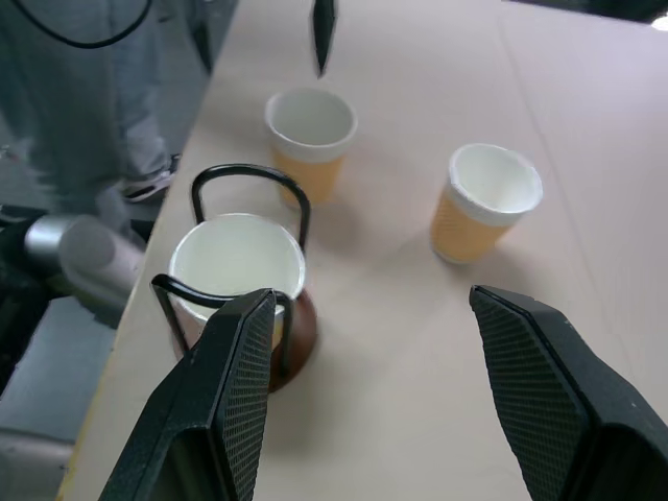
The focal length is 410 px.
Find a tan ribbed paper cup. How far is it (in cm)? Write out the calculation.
Location: (495, 187)
Endpoints: (471, 261), (505, 149)
Apparent span = √((505 - 471)² + (261 - 149)²) = 117 px
Physical span ≈ 9.9 cm
Distance from the camera = focal length · physical span / apparent span = 410 · 9.9 / 117 = 34.7 cm
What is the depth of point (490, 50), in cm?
58.6
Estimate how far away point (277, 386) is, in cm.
29.2
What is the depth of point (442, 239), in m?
0.367
